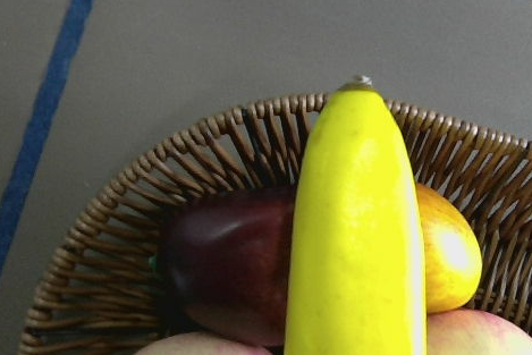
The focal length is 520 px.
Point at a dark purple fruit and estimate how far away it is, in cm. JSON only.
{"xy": [230, 267], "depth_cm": 17.7}
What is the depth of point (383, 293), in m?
0.143
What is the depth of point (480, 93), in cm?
24.5
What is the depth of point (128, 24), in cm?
23.3
